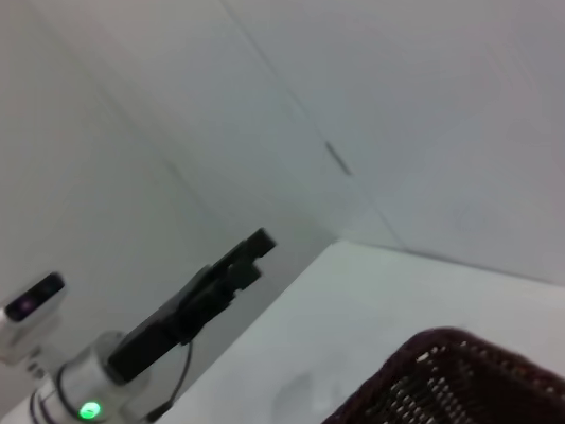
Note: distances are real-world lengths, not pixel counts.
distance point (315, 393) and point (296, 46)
roughly 339 mm
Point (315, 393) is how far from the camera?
roughly 646 mm
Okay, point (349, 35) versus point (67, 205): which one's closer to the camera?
point (349, 35)
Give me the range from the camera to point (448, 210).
roughly 583 mm
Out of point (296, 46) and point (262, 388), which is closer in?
point (296, 46)
